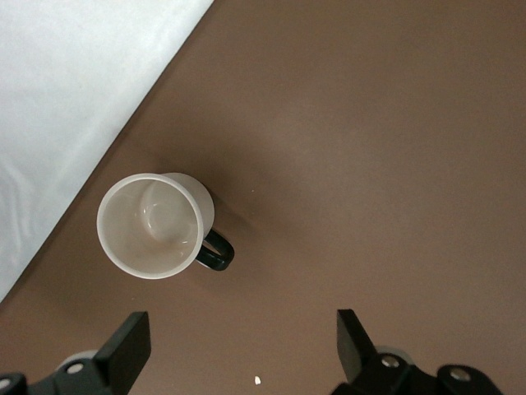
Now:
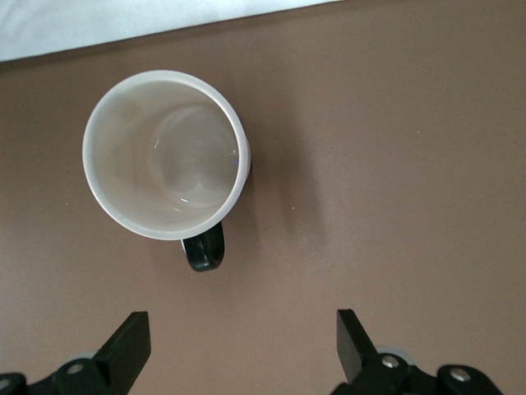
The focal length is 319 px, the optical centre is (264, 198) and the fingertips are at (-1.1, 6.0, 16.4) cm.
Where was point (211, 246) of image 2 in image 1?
[222, 252]
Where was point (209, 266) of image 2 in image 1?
[226, 262]
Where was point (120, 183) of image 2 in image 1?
[144, 260]
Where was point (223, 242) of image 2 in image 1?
[229, 245]
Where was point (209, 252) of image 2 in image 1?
[221, 256]
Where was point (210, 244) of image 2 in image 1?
[220, 252]
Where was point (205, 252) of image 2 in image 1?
[217, 257]
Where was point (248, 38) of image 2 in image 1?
[145, 121]
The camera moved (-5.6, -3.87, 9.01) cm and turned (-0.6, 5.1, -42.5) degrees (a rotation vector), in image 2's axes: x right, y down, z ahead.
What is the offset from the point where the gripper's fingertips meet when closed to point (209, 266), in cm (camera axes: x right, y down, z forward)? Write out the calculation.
Match in image 1: (226, 262)
Lens distortion: small
Corrected for the turn = (226, 262) rotated by (0.6, -5.1, 42.5) degrees = (166, 207)
Parallax in y = 207 - 266 = -59 px
Pixels from centre = 207 - 198 = 9 px
Depth = (focal length · move down - pixels from centre · move ahead) / parallax = (319 · (-3.87) - 9 · 9.01) / (-59) = (-1234.53 - 81.09) / (-59) = -1315.62 / (-59) = 22.3 cm
Right of the camera = (x - centre x) · depth / focal length = (209 - 264) · 22.3 / 319 = -3.8 cm
Down from the camera = (y - centre y) · depth / focal length = (266 - 198) · 22.3 / 319 = 4.8 cm
From the fingertips = (right, down, depth) - fingertips = (-3.8, 4.8, 22.3) - (-1.1, 6.0, 16.4) = (-2.7, -1.2, 5.9) cm
If I closed now, would that point be between the fingertips? no
